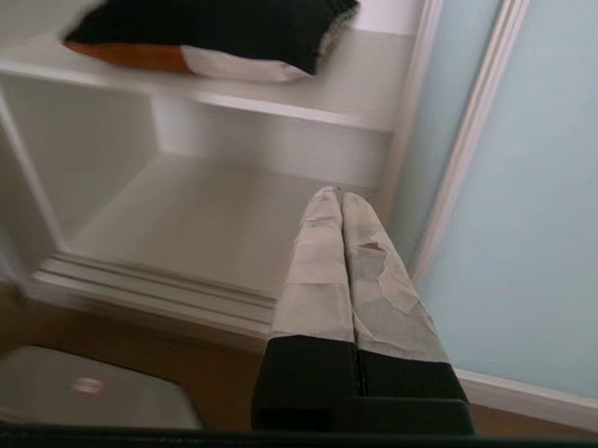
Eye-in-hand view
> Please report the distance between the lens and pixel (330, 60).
Roughly 74.5 cm from the viewpoint.
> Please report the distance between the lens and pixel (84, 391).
Roughly 57.4 cm from the viewpoint.
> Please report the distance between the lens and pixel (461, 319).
Roughly 82.9 cm from the viewpoint.
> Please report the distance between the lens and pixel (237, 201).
Roughly 109.7 cm from the viewpoint.
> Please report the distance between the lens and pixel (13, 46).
Roughly 75.1 cm from the viewpoint.
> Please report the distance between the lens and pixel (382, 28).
Roughly 93.0 cm from the viewpoint.
